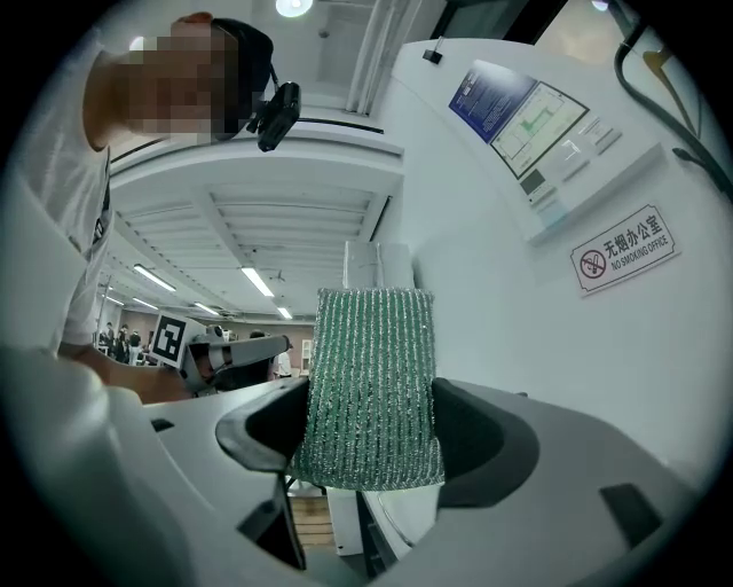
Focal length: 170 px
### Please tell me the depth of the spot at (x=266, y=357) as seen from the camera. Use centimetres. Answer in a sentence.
The spot at (x=266, y=357) has a depth from the camera of 19.2 cm.

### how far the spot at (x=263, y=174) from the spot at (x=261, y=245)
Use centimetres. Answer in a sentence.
The segment joining the spot at (x=263, y=174) and the spot at (x=261, y=245) has a length of 141.4 cm.

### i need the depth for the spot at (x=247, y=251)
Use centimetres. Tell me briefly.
The depth of the spot at (x=247, y=251) is 234.7 cm.

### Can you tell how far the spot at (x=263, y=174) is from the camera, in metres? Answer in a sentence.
Along the camera's viewing axis, the spot at (x=263, y=174) is 1.102 m out.

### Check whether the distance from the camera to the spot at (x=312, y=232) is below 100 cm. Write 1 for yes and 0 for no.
0

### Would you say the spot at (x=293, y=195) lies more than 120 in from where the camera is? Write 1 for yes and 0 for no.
0

